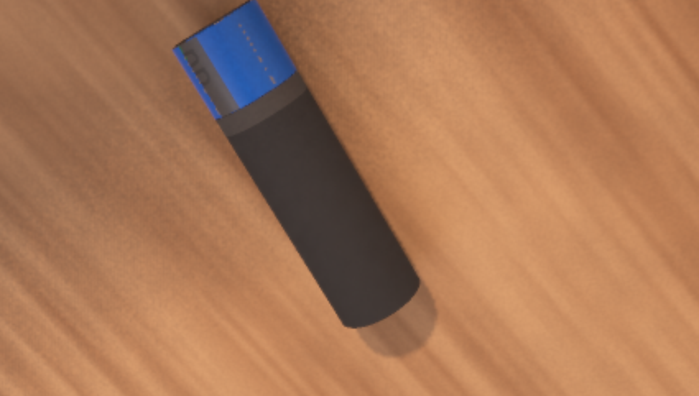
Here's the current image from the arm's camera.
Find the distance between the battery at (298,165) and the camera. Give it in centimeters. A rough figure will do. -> approx. 16 centimeters
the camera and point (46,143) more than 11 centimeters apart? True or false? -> true
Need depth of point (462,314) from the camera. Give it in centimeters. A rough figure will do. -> approx. 19 centimeters
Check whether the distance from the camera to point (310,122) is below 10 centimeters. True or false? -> false
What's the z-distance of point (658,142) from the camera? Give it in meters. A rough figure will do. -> approx. 0.17 meters
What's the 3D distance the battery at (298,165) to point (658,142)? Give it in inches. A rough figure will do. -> approx. 3 inches
